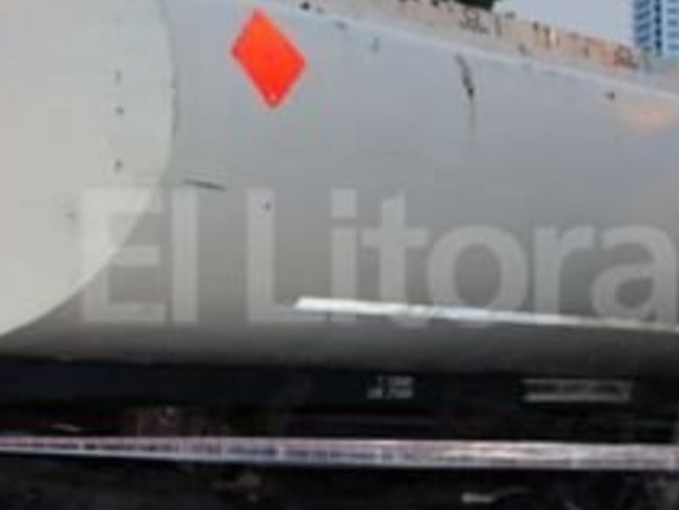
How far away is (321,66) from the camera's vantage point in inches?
248

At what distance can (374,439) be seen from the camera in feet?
21.4

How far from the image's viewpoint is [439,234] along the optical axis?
665 centimetres

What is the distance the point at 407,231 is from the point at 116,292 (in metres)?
1.15

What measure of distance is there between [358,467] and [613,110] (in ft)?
6.76

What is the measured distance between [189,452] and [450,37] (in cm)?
203

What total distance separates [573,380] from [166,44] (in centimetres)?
245

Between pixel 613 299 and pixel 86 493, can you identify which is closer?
pixel 86 493

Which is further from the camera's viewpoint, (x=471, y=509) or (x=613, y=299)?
(x=613, y=299)

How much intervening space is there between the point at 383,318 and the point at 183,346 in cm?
77

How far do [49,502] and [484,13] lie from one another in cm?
269

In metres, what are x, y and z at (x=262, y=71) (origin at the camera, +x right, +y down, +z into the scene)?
(-0.25, -0.60, 6.10)

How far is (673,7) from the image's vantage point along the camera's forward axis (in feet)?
126

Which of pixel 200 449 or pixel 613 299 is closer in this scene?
pixel 200 449

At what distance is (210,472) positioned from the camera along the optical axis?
610cm

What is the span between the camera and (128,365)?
20.1 ft

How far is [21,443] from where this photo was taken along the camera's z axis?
19.1 ft

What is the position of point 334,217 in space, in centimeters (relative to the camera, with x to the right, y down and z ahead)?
(-1, -13, 631)

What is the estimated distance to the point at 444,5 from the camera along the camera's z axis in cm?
717

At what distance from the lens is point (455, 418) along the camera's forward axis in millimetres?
7011

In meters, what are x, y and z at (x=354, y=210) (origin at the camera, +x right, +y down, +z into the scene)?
(0.05, -0.15, 6.35)
